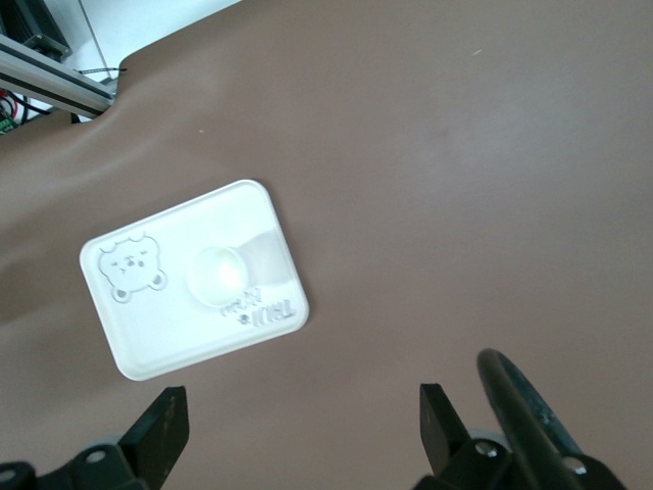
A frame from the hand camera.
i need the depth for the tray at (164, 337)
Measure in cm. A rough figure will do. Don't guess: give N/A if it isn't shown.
58

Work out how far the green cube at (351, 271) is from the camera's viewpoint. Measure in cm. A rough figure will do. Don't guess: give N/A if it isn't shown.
N/A

